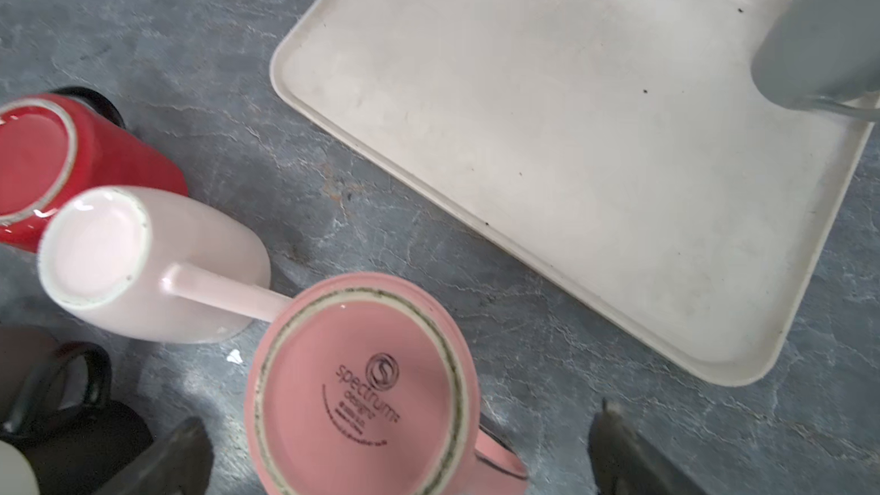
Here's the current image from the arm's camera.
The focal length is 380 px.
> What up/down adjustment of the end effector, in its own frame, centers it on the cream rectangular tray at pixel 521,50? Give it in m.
Up: 0.063 m
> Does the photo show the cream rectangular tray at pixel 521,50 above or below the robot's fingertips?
Above
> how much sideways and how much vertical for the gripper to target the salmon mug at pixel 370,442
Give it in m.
Left: 0.008 m, down: 0.036 m
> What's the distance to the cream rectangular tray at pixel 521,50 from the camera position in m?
0.299 m
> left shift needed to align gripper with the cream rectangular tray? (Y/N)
N
